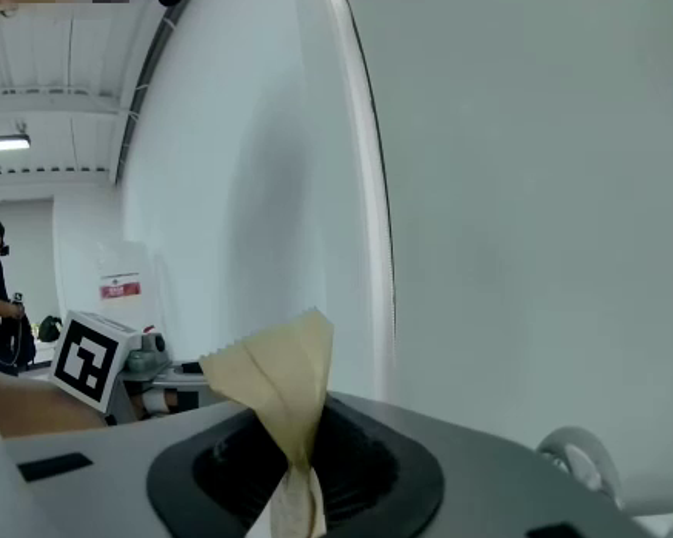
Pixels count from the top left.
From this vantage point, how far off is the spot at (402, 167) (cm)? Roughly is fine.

That's 38 centimetres.

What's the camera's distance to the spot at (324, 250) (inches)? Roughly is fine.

Roughly 12 inches.

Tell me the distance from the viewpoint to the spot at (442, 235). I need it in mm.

Around 355 millimetres.

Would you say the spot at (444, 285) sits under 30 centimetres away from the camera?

No.

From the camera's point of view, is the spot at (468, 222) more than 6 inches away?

Yes.

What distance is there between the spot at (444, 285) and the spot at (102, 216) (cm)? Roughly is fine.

Best guess: 411 centimetres.

